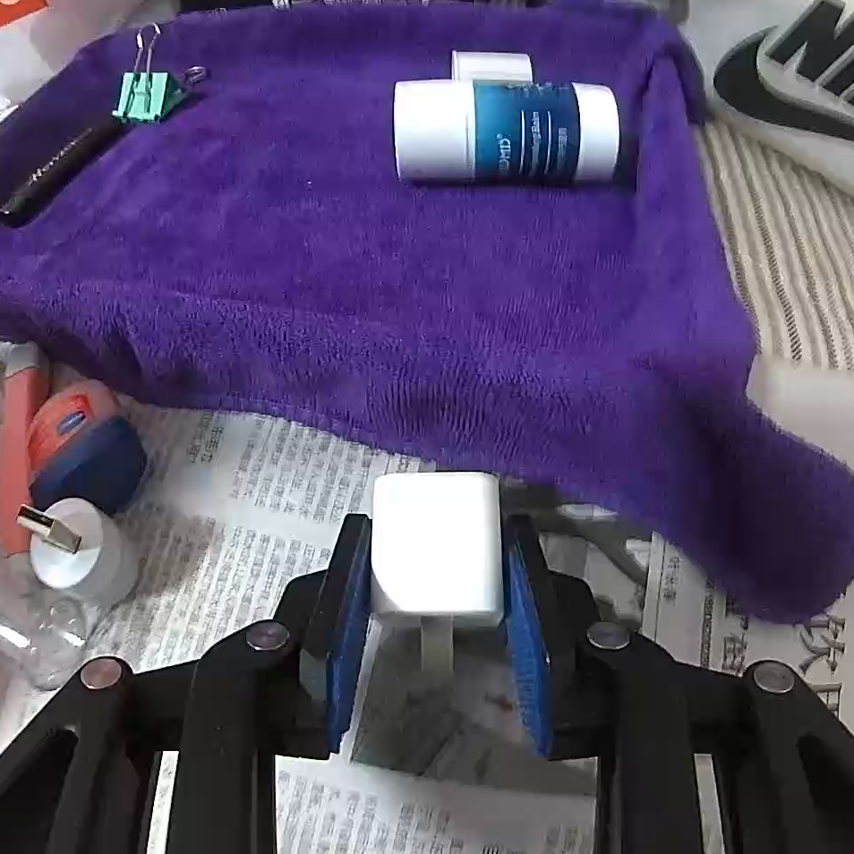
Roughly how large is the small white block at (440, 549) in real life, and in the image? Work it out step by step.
Actual size ≈ 2.5 cm
Opposite edges: (371, 549), (500, 549)
Apparent size = 500 − 371 = 129 px
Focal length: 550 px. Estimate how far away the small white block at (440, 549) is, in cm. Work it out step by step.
Depth = focal length × actual size / apparent size = 550 × 2.5 / 129 = 10.7 cm
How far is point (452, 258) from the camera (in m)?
0.169
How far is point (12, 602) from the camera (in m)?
0.115
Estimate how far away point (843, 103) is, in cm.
15.9
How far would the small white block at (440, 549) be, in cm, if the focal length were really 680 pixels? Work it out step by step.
Depth = focal length × actual size / apparent size = 680 × 2.5 / 129 = 13.2 cm
